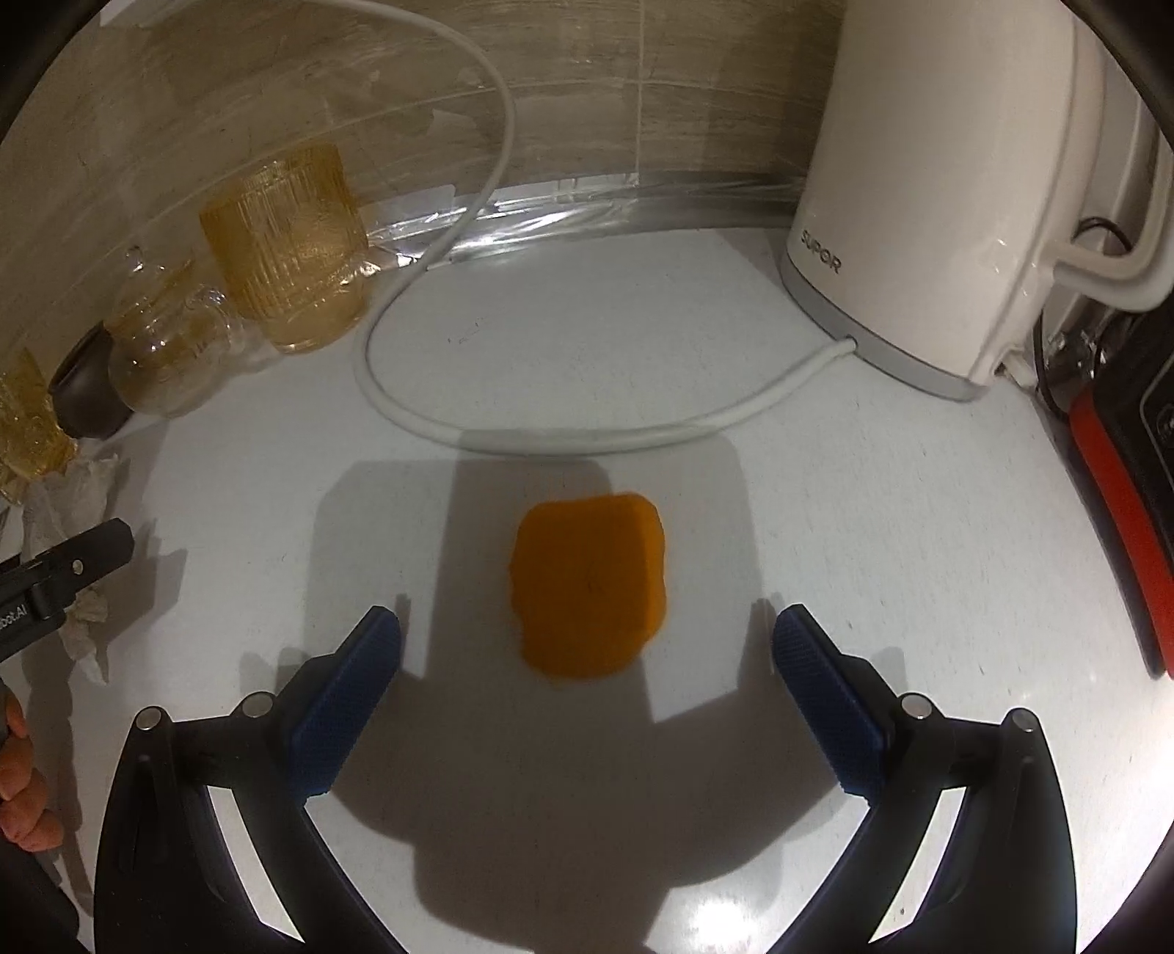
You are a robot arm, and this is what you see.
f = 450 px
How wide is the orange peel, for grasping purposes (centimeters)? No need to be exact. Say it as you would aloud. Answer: four centimetres
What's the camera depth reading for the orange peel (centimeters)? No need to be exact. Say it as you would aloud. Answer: eleven centimetres
